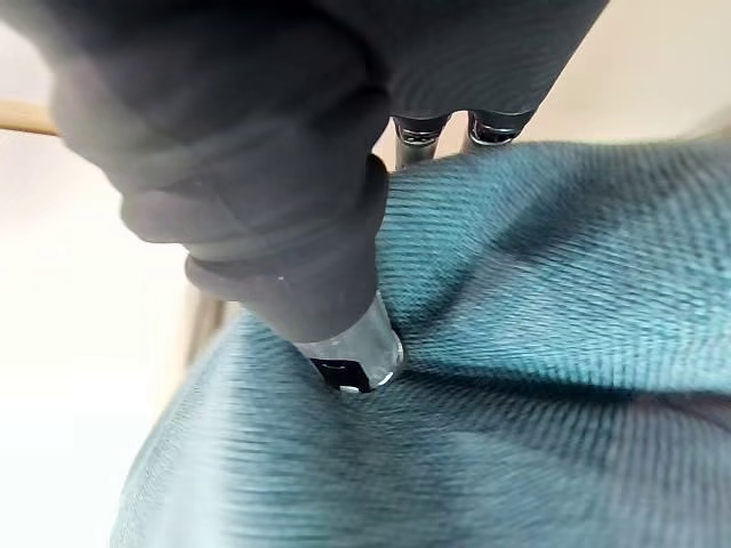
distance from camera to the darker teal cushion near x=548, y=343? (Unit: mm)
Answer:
82 millimetres
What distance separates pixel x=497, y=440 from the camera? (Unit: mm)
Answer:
81 millimetres
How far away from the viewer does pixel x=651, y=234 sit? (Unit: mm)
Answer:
77 millimetres
